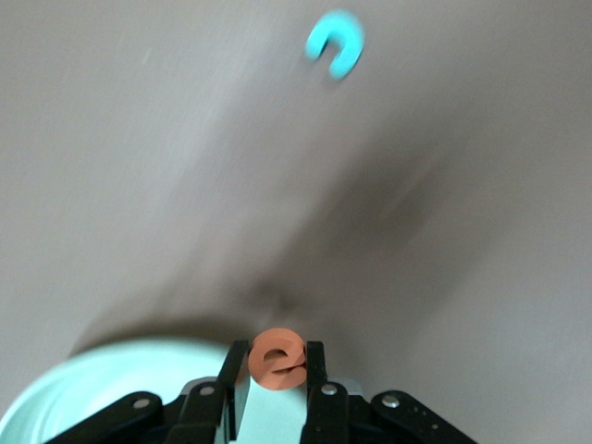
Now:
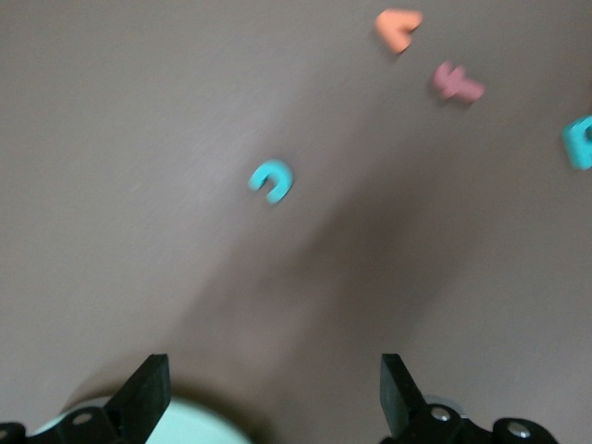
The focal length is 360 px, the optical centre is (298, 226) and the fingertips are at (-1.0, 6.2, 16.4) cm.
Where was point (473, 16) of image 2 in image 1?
out of view
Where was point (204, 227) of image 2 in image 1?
[243, 113]
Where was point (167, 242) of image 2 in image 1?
[192, 136]
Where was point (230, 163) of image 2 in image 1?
[279, 16]
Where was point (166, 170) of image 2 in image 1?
[188, 27]
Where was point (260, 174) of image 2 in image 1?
[320, 33]
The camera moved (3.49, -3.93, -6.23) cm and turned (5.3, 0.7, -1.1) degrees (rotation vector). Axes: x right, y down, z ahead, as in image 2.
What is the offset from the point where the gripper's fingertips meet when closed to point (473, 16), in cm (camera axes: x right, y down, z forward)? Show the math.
Same point in image 1: out of view, so can't triangulate
Estimated depth ≈ 22.6 cm
Right of the camera ≈ 11.1 cm
Down from the camera ≈ -13.4 cm
Offset = (right, down, depth) - fingertips = (11.1, -13.4, 22.6) - (-1.0, 6.2, 16.4) = (12.1, -19.6, 6.2) cm
Between the fingers? no
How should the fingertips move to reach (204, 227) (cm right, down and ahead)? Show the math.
Same point in image 1: (243, 113)
Lens distortion: small
With the camera's turn undone = (243, 113) rotated by (-5.3, -0.7, 1.1) degrees = (242, 147)
Disparity in y = 147 - 227 = -80 px
Pixels from centre = 147 - 226 = -79 px
Depth = (focal length × move down - pixels from centre × move ahead) / disparity = (360 × (-3.93) - (-79) × (-6.23)) / (-80) = (-1414.8 - 492.17) / (-80) = -1906.97 / (-80) = 23.8 cm
Right of the camera = (x - centre x) × depth / focal length = (204 - 298) × 23.8 / 360 = -6.2 cm
Down from the camera = (y - centre y) × depth / focal length = (227 - 226) × 23.8 / 360 = 0.1 cm
Offset = (right, down, depth) - fingertips = (-6.2, 0.1, 23.8) - (-1.0, 6.2, 16.4) = (-5.2, -6.1, 7.4) cm
Between the fingers? no
